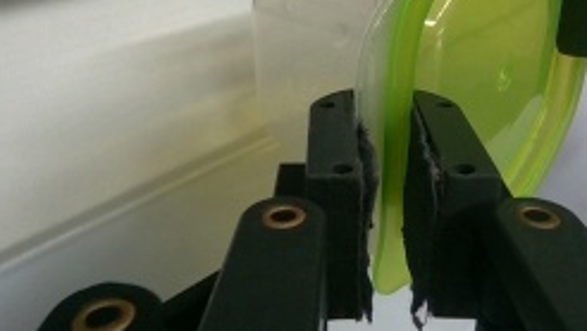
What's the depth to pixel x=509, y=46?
approximately 6 inches

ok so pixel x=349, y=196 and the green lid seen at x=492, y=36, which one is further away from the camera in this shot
the green lid seen at x=492, y=36

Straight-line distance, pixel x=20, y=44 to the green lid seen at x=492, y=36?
approximately 6 inches

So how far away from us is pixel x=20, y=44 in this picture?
approximately 7 inches

